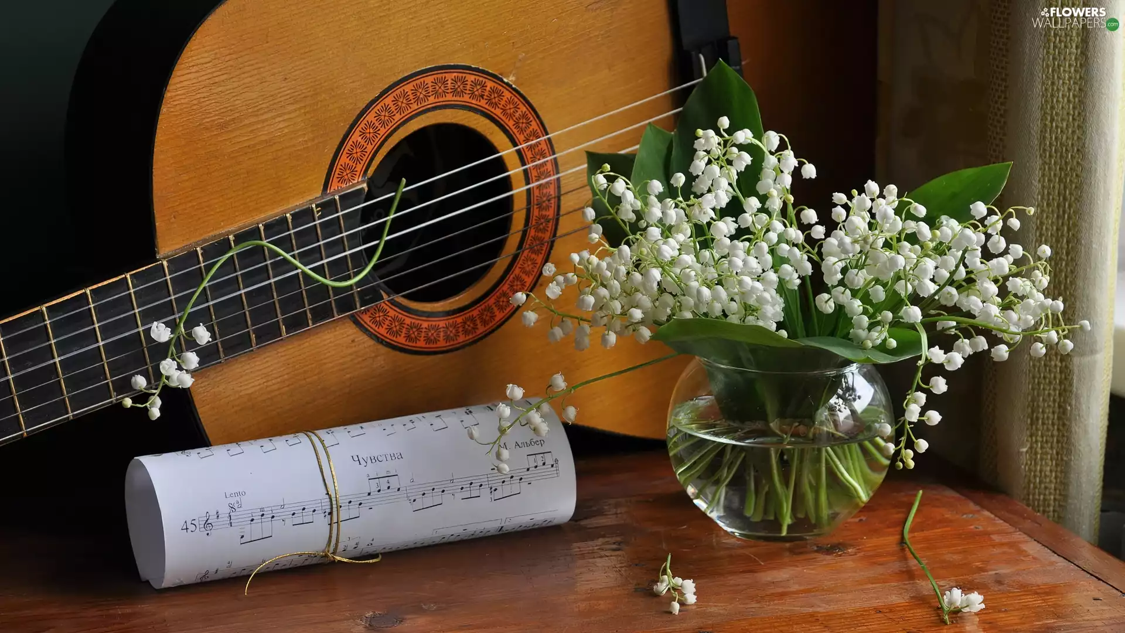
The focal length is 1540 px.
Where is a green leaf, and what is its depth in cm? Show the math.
Pixel: (776, 346)
Edges: (653, 337), (920, 353)
Apparent size = √((920 − 653)² + (353 − 337)²) = 267 px
Actual size ≈ 12.1 cm
Depth = focal length × actual size ÷ apparent size = 1540 × 12.1 ÷ 267 = 69.8 cm
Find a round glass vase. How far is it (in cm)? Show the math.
Pixel: (777, 446)
Edges: (667, 442), (881, 446)
Apparent size = √((881 − 667)² + (446 − 442)²) = 214 px
Actual size ≈ 10.1 cm
Depth = focal length × actual size ÷ apparent size = 1540 × 10.1 ÷ 214 = 72.7 cm
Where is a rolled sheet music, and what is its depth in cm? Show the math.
Pixel: (371, 487)
Edges: (128, 520), (570, 466)
Apparent size = √((570 − 128)² + (520 − 466)²) = 445 px
Actual size ≈ 21.0 cm
Depth = focal length × actual size ÷ apparent size = 1540 × 21.0 ÷ 445 = 72.7 cm
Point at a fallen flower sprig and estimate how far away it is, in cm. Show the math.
Pixel: (205, 336)
Edges: (122, 401), (405, 185)
Apparent size = √((405 − 122)² + (401 − 185)²) = 356 px
Actual size ≈ 16.2 cm
Depth = focal length × actual size ÷ apparent size = 1540 × 16.2 ÷ 356 = 70.1 cm
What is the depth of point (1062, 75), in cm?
75.5
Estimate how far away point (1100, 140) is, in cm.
75.7
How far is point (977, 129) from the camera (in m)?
0.813
